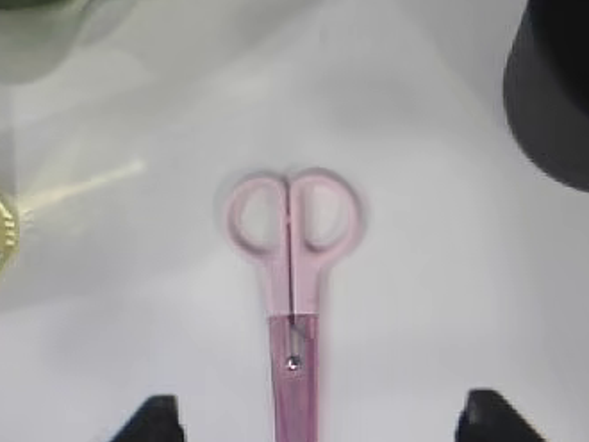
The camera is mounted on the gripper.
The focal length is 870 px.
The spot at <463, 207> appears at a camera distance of 32.7 centimeters.
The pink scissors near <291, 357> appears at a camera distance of 33.0 centimeters.
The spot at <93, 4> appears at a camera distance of 35.9 centimeters.
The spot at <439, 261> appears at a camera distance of 32.6 centimeters.
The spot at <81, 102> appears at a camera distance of 35.9 centimeters.
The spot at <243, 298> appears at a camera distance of 33.8 centimeters.
